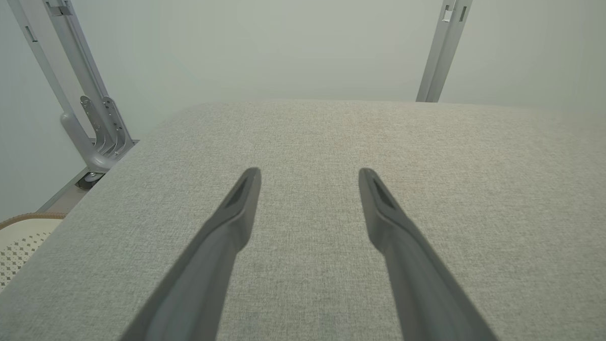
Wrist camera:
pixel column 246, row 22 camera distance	24.5 inches
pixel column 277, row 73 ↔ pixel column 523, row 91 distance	29.0 inches
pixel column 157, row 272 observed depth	7.3 inches
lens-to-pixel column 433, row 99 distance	29.4 inches
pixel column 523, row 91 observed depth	28.2 inches
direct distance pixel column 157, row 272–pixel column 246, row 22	25.0 inches
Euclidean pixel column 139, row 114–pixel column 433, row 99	36.8 inches
